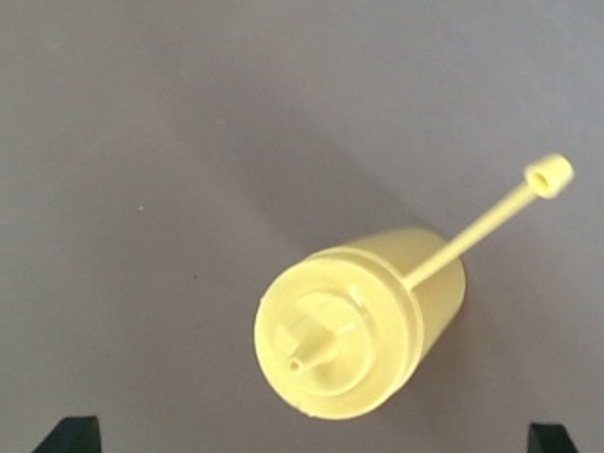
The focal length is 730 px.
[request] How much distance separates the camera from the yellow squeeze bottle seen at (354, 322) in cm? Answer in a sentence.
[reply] The picture puts the yellow squeeze bottle seen at (354, 322) at a depth of 26.2 cm.
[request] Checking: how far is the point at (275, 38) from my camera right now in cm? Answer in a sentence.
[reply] From the look of it, the point at (275, 38) is 44.5 cm from the camera.
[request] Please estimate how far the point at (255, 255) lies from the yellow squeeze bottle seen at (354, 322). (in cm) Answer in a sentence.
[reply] The real-world distance between the point at (255, 255) and the yellow squeeze bottle seen at (354, 322) is approximately 20.4 cm.
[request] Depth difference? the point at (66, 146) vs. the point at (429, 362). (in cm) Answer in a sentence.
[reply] The point at (66, 146) is farther from the camera than the point at (429, 362) by 7.6 cm.
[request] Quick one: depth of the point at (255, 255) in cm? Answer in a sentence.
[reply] The distance between the lens and the point at (255, 255) is 46.0 cm.
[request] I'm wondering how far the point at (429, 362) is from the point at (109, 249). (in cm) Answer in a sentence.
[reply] The straight-line distance between the point at (109, 249) and the point at (429, 362) is 22.3 cm.
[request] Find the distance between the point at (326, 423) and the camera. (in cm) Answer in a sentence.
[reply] The depth of the point at (326, 423) is 45.1 cm.
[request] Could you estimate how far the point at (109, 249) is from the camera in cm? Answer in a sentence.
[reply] The point at (109, 249) appears at a camera distance of 49.6 cm.
